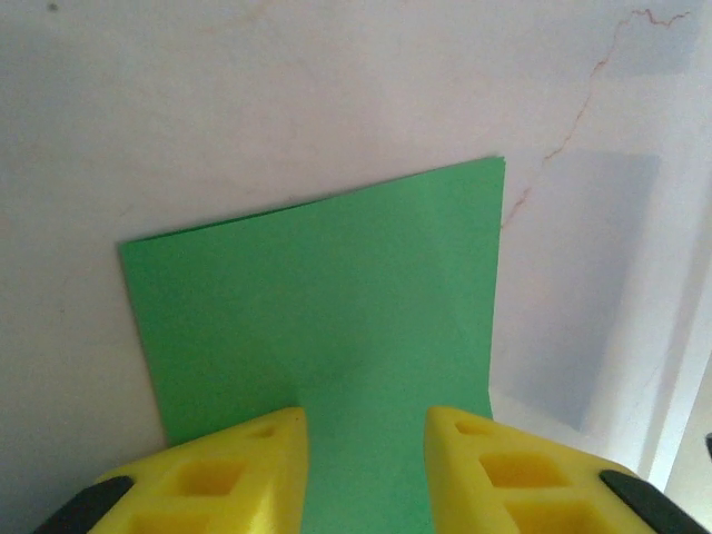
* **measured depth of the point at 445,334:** 5 in.
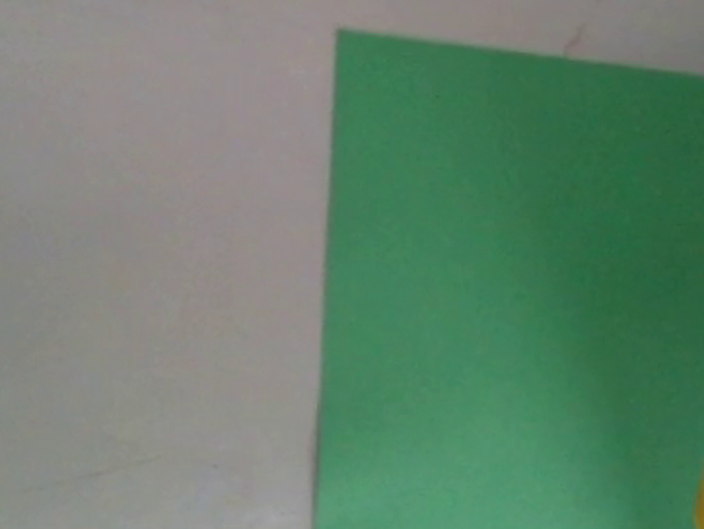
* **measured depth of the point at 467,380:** 8 in.
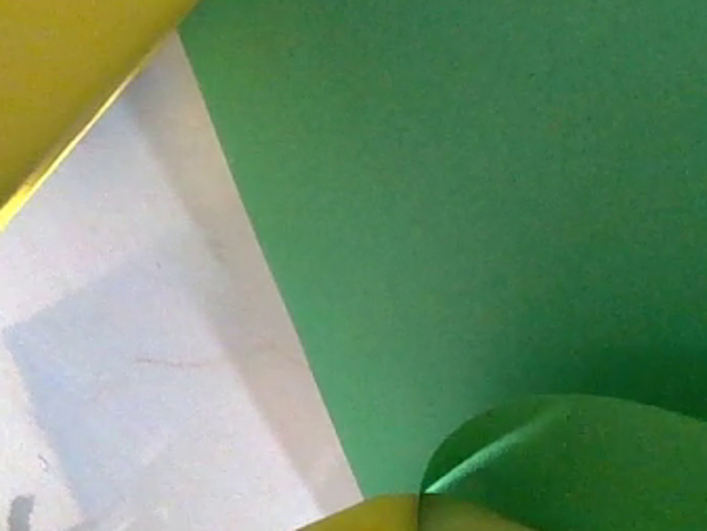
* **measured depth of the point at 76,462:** 10 in.
